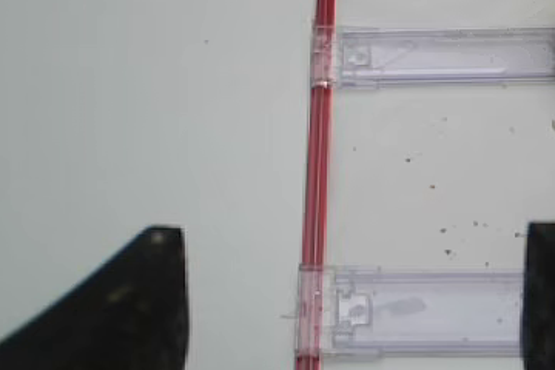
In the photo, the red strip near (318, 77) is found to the left of the gripper.
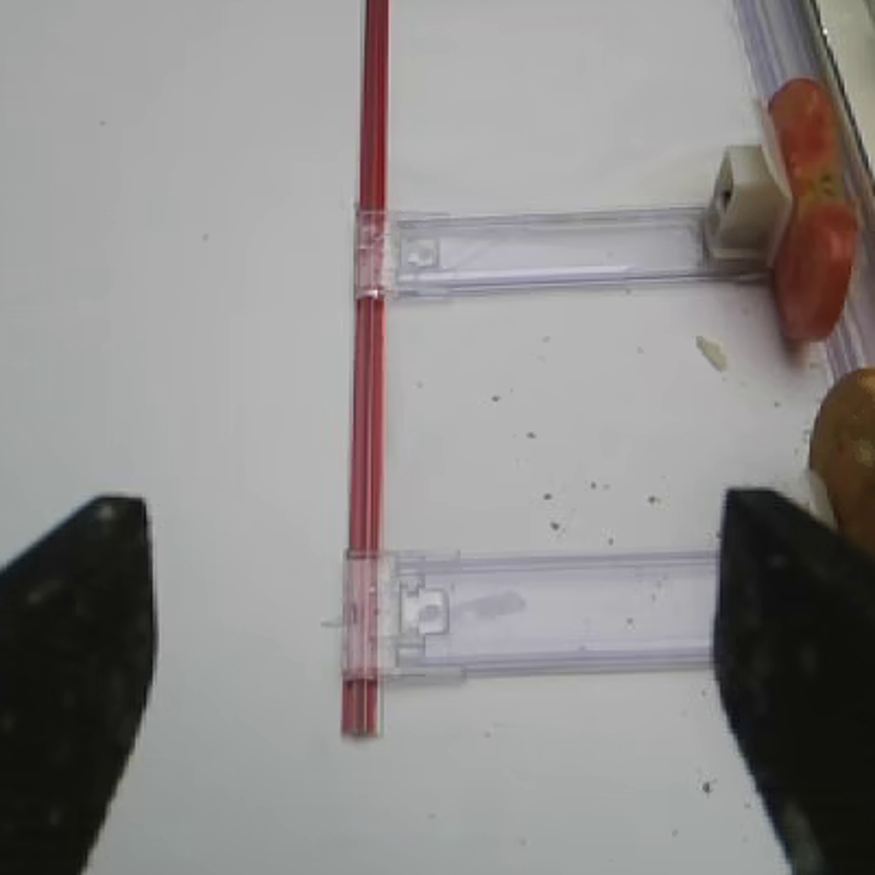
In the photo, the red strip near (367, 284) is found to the left of the gripper.
